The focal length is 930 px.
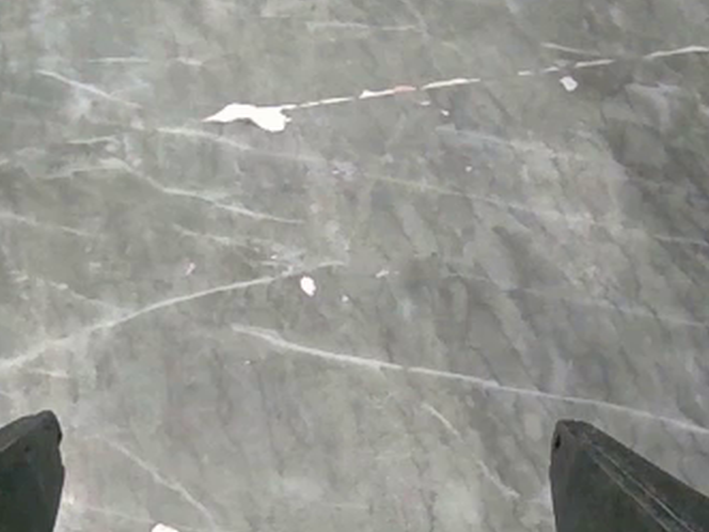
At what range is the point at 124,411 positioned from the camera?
334 millimetres

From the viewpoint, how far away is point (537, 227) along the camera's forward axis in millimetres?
365

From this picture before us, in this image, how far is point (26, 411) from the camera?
334 millimetres

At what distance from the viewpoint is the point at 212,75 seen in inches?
15.91

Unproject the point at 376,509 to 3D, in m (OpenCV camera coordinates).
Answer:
(0.008, 0.084, 0.315)

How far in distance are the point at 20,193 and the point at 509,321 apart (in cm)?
20.4

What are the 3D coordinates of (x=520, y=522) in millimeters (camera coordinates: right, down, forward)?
(56, 87, 312)

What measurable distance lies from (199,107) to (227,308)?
0.313 ft

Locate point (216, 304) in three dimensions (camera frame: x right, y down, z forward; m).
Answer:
(-0.053, 0.015, 0.353)

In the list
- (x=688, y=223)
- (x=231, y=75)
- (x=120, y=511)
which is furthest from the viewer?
(x=231, y=75)

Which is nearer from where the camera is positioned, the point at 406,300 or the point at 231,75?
the point at 406,300

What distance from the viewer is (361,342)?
13.55 inches

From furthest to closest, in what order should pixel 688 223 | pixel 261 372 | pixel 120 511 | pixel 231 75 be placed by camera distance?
pixel 231 75
pixel 688 223
pixel 261 372
pixel 120 511

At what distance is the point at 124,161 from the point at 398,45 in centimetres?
12.7

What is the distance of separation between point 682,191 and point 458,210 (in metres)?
0.089

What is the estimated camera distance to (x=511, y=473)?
1.050 feet

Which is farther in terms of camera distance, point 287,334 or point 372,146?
point 372,146

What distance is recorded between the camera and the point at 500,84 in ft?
1.307

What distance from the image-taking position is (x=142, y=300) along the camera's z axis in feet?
1.164

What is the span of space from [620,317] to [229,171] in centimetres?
16.4

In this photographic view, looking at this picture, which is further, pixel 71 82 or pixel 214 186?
pixel 71 82

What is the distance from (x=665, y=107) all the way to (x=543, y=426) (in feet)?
0.493

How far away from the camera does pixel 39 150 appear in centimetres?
38.9
